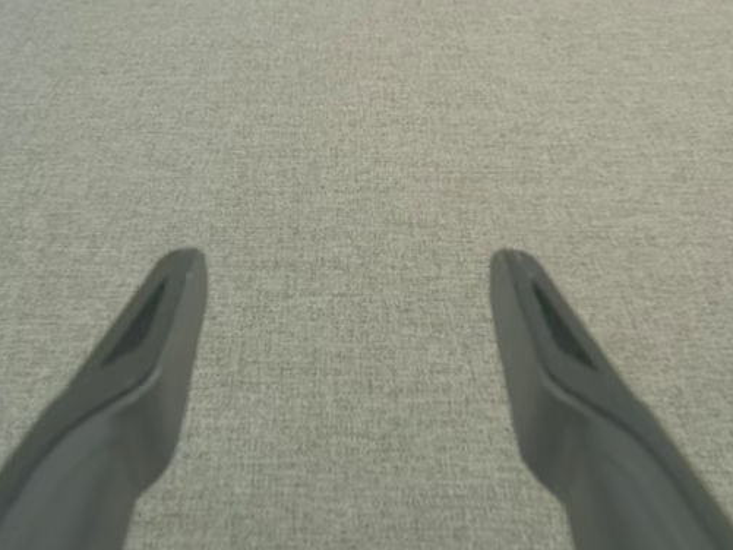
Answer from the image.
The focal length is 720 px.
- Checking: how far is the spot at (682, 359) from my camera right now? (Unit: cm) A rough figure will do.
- 19cm.
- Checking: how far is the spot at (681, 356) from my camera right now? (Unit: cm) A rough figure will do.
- 19cm.
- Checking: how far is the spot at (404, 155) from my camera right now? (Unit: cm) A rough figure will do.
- 25cm.
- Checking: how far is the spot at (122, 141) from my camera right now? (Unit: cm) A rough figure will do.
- 25cm.
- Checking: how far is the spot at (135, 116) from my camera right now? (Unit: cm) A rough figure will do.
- 27cm.
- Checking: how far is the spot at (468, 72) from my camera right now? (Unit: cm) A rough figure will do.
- 29cm.
